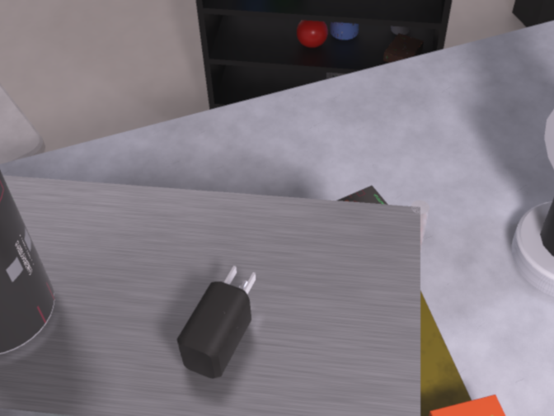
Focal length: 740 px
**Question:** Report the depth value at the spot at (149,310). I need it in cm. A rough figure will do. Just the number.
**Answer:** 45

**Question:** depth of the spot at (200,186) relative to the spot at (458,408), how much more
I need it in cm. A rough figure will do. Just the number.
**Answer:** 28

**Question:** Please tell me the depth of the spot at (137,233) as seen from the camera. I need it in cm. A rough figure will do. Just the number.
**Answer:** 49

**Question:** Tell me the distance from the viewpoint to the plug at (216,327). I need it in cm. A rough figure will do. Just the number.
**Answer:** 41

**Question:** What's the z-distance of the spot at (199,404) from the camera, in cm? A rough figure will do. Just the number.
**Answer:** 41

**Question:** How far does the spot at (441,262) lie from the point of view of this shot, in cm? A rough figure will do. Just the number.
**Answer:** 86

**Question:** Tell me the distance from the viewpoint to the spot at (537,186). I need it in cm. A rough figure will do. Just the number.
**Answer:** 93

